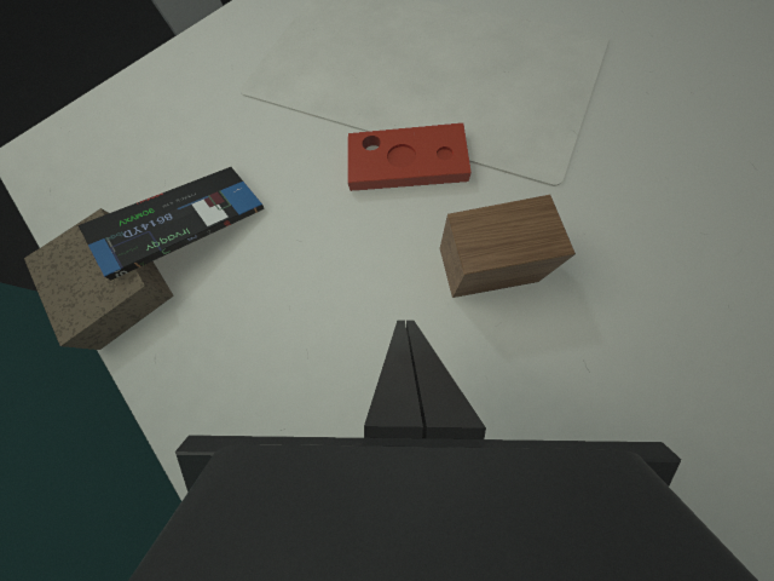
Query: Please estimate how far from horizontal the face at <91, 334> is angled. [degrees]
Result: 90
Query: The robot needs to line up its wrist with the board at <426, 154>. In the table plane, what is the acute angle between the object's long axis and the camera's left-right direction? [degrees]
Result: 2
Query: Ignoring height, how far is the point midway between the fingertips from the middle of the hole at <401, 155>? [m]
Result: 0.18
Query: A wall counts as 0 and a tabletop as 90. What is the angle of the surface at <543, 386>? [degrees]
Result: 90
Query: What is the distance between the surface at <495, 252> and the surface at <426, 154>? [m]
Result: 0.14
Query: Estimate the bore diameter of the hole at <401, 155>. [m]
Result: 0.03
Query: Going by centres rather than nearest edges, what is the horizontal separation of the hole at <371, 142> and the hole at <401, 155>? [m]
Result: 0.04
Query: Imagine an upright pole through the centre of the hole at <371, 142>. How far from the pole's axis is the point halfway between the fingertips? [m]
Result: 0.20
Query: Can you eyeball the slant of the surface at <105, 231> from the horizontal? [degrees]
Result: 15
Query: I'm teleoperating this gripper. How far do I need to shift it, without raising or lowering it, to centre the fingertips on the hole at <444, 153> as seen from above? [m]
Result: 0.18
